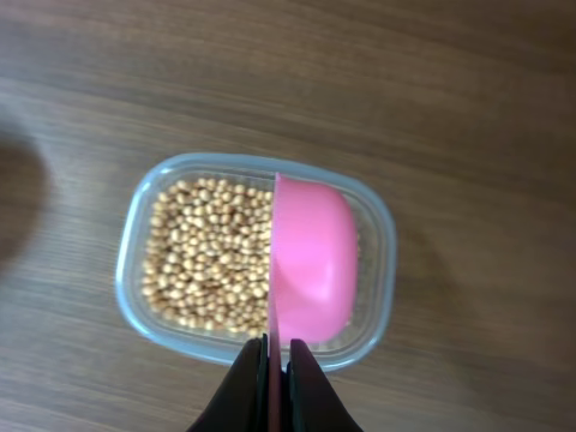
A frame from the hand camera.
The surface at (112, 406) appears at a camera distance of 27cm.
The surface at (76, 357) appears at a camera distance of 27cm.
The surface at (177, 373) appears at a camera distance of 28cm.
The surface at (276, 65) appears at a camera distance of 33cm.
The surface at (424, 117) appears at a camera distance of 33cm.
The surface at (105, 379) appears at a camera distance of 27cm.
